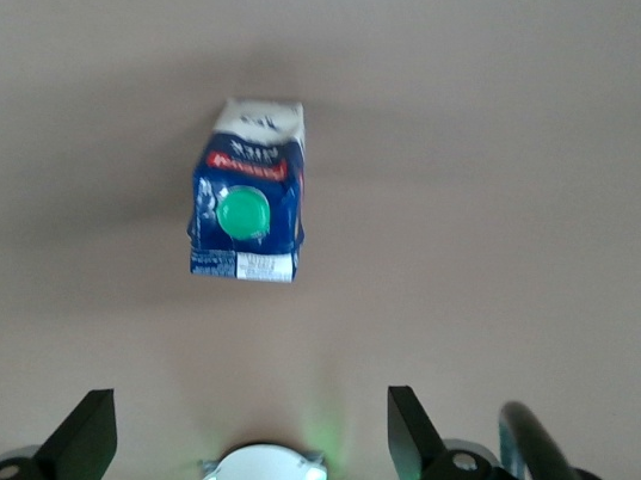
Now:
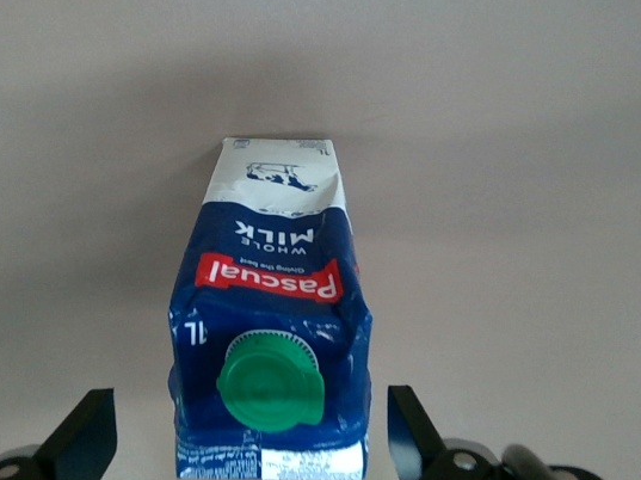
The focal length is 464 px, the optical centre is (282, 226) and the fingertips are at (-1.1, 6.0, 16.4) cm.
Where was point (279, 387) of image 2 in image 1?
[248, 215]
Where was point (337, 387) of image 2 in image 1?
[277, 218]
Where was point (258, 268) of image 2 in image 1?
[242, 162]
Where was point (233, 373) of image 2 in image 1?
[224, 207]
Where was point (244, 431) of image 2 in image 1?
[229, 245]
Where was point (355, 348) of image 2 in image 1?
[287, 198]
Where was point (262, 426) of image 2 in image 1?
[238, 236]
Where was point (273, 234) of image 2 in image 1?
[252, 148]
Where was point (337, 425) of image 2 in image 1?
[277, 241]
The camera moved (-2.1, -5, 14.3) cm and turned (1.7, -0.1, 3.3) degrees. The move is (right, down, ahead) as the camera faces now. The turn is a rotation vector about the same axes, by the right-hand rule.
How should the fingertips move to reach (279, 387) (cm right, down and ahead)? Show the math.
In image 1: (248, 215)
Lens distortion: small
Without the rotation = (248, 215) rotated by (-1.7, 0.1, -3.3) degrees = (249, 231)
Disparity in y = 231 - 387 = -156 px
Pixels from centre = 231 - 226 = 5 px
Depth = (focal length * move down - pixels from centre * move ahead) / disparity = (464 * (-5) - 5 * 14.3) / (-156) = (-2320 - 71.5) / (-156) = -2391.5 / (-156) = 15.3 cm
Right of the camera = (x - centre x) * depth / focal length = (279 - 282) * 15.3 / 464 = -0.1 cm
Down from the camera = (y - centre y) * depth / focal length = (387 - 226) * 15.3 / 464 = 5.3 cm
From the fingertips = (right, down, depth) - fingertips = (-0.1, 5.3, 15.3) - (-1.1, 6.0, 16.4) = (1.0, -0.7, -1.1) cm
Is that point where the fingertips would close? yes
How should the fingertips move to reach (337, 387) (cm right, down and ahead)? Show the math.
In image 1: (277, 218)
Lens distortion: small
Without the rotation = (277, 218) rotated by (-1.7, 0.1, -3.3) degrees = (278, 232)
Disparity in y = 232 - 387 = -155 px
Pixels from centre = 232 - 226 = 6 px
Depth = (focal length * move down - pixels from centre * move ahead) / disparity = (464 * (-5) - 6 * 14.3) / (-155) = (-2320 - 85.8) / (-155) = -2405.8 / (-155) = 15.5 cm
Right of the camera = (x - centre x) * depth / focal length = (337 - 282) * 15.5 / 464 = 1.8 cm
Down from the camera = (y - centre y) * depth / focal length = (387 - 226) * 15.5 / 464 = 5.4 cm
From the fingertips = (right, down, depth) - fingertips = (1.8, 5.4, 15.5) - (-1.1, 6.0, 16.4) = (2.9, -0.6, -0.9) cm
Is that point where the fingertips would close? maybe
